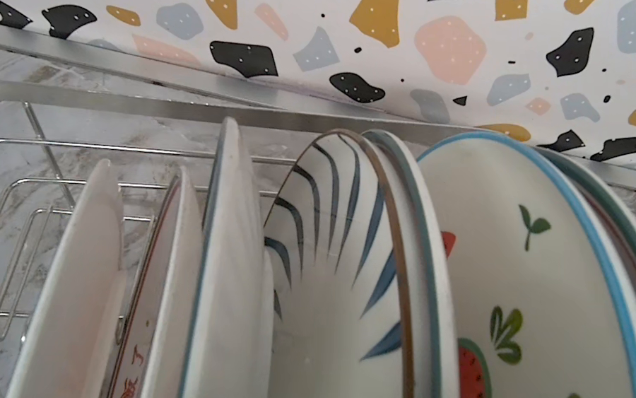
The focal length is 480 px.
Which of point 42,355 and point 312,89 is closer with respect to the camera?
point 42,355

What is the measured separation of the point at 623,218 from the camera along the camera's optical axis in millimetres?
124

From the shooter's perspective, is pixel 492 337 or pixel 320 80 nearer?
pixel 492 337

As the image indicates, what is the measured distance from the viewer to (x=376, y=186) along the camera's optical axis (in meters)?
0.14

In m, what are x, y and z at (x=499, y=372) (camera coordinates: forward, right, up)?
(0.161, 0.065, -0.058)

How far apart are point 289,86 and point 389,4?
12.5 cm

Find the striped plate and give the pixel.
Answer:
[336,311]

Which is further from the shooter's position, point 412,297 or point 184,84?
point 184,84

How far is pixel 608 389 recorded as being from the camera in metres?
0.11

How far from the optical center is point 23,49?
0.43 meters

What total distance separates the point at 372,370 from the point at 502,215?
0.08 meters

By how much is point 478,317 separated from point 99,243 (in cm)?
13.5

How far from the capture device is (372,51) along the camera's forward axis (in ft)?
1.28

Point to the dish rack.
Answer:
(115, 104)

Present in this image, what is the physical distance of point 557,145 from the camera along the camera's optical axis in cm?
42.2

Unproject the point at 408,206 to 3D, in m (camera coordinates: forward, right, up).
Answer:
(0.127, 0.025, -0.002)

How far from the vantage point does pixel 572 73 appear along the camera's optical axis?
0.36m

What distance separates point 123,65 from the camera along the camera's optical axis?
42.4cm

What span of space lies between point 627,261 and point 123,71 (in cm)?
40.2
